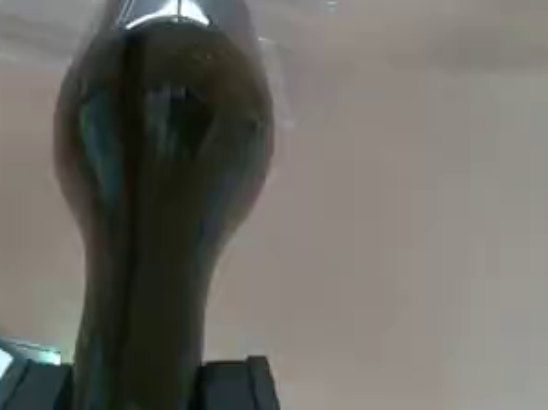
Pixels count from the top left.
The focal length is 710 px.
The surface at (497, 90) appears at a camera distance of 574 mm.
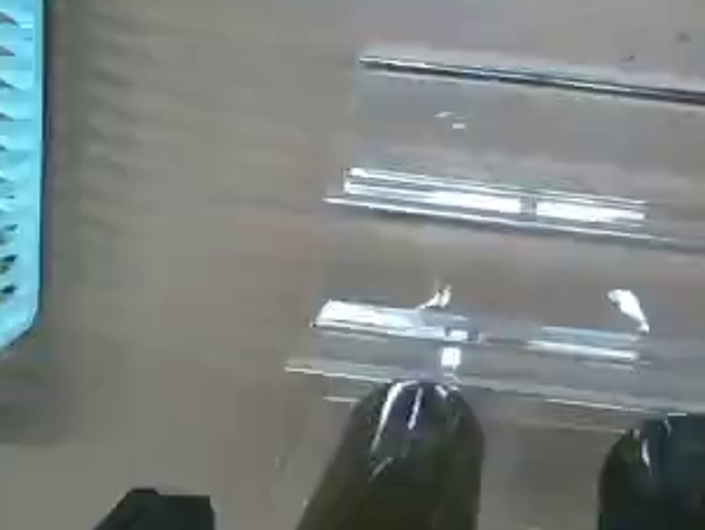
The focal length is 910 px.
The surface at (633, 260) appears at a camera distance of 582 mm.
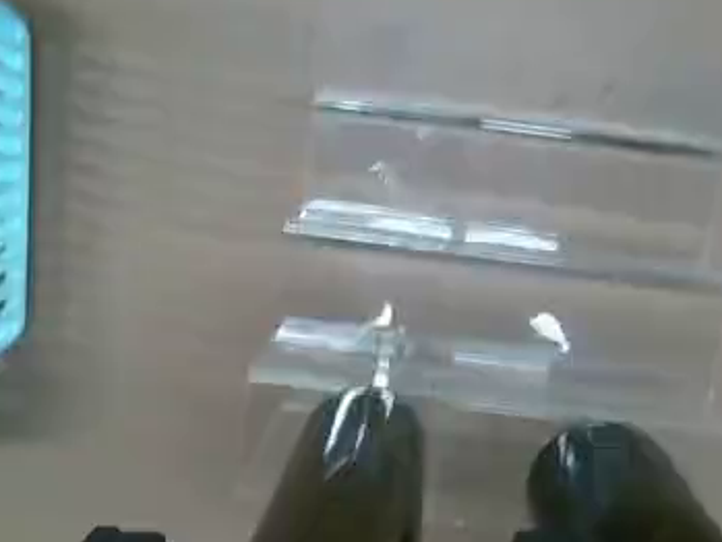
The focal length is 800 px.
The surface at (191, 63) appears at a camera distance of 588 mm.
